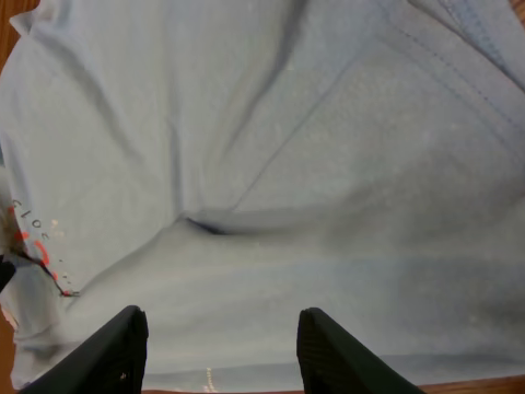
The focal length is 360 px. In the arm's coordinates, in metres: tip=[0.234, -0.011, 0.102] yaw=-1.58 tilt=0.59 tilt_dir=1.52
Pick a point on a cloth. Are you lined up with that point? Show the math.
Cloth: pixel (281, 157)
Where the gripper would land: (345, 190)
Gap right in the image ≈ -0.037 m
Gap up in the image ≈ 0.012 m
Image right, in the arm's axes = (cos(yaw), sin(yaw)) = (cos(-1.58), sin(-1.58)) = (-0.009, -1.000)
Image up, in the arm's axes = (-sin(yaw), cos(yaw)) = (1.000, -0.009)
Move = gap right * image right + gap up * image up = -0.037 * (-0.009, -1.000) + 0.012 * (1.000, -0.009) = (0.012, 0.037) m
New position = tip + move = (0.234, -0.011) + (0.012, 0.037) = (0.246, 0.026) m
Length of the move = sqrt(0.012^2 + 0.037^2) = 0.039 m
Lined up (within 0.02 m)? 0.039 >= 0.02, so no
